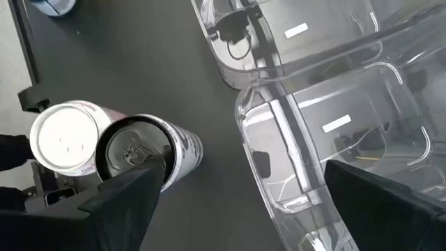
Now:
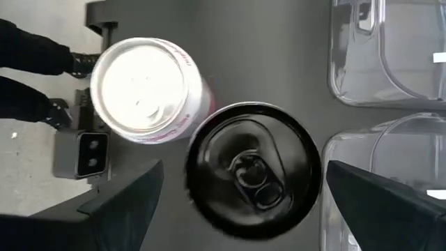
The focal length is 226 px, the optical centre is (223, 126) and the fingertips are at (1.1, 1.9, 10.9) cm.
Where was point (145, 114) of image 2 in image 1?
[76, 153]
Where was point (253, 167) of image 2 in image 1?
[135, 153]
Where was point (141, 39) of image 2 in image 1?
[55, 106]
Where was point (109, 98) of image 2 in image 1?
[48, 152]
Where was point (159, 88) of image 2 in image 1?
[79, 132]
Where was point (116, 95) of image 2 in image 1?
[52, 149]
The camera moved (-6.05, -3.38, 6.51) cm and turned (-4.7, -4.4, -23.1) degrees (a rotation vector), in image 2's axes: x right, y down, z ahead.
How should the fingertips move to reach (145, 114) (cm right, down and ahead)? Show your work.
Match in image 1: (76, 153)
Lens distortion: small
Without the rotation = (76, 153) rotated by (4.7, 4.4, 23.1) degrees = (103, 80)
Disparity in x = 103 − 145 = -42 px
Pixels from centre = 103 − 223 = -120 px
Depth = (focal length × move right − pixels from centre × move ahead) / disparity = (226 × (-6.05) − (-120) × 6.51) / (-42) = (-1367.3 − (-781.2)) / (-42) = -586.1 / (-42) = 14.0 cm
Right of the camera = (x − centre x) × depth / focal length = (145 − 223) × 14.0 / 226 = -4.8 cm
Down from the camera = (y − centre y) × depth / focal length = (114 − 126) × 14.0 / 226 = -0.7 cm
From the fingertips = (right, down, depth) − fingertips = (-4.8, -0.7, 14.0) − (1.1, 1.9, 10.9) = (-5.9, -2.6, 3.1) cm
Between the fingers? no
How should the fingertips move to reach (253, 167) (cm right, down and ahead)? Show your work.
Match in image 1: (135, 153)
Lens distortion: small
Without the rotation = (135, 153) rotated by (4.7, 4.4, 23.1) degrees = (154, 102)
Disparity in x = 154 − 253 = -99 px
Pixels from centre = 154 − 223 = -69 px
Depth = (focal length × move right − pixels from centre × move ahead) / disparity = (226 × (-6.05) − (-69) × 6.51) / (-99) = (-1367.3 − (-449.19)) / (-99) = -918.11 / (-99) = 9.3 cm
Right of the camera = (x − centre x) × depth / focal length = (253 − 223) × 9.3 / 226 = 1.2 cm
Down from the camera = (y − centre y) × depth / focal length = (167 − 126) × 9.3 / 226 = 1.7 cm
From the fingertips = (right, down, depth) − fingertips = (1.2, 1.7, 9.3) − (1.1, 1.9, 10.9) = (0.1, -0.2, -1.6) cm
Between the fingers? yes
